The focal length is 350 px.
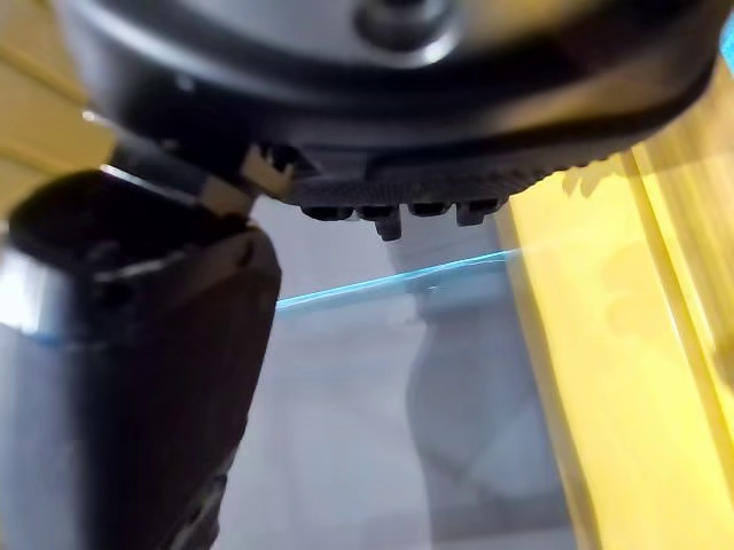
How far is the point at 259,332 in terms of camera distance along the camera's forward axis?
7.5cm

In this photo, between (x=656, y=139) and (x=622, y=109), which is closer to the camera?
(x=622, y=109)

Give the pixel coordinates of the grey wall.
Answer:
[379,435]

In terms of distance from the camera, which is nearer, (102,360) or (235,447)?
(102,360)

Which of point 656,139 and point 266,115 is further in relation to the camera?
point 656,139

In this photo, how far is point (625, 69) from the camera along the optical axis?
0.153ft

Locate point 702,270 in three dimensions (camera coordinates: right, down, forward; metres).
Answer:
(0.116, -0.005, 0.121)

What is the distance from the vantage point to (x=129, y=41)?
0.04 meters

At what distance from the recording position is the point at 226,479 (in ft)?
0.25

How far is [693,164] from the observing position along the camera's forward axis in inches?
4.83

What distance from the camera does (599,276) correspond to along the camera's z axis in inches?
6.88

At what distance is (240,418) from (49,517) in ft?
0.11

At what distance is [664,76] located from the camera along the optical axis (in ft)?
0.16

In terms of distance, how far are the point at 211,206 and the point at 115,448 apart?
3.9cm

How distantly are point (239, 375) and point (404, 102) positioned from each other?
0.194 feet

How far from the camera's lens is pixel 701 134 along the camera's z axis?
4.80 inches

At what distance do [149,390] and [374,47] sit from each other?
57 millimetres

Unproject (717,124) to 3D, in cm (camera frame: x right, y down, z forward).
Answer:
(12.2, -5.7, 12.0)
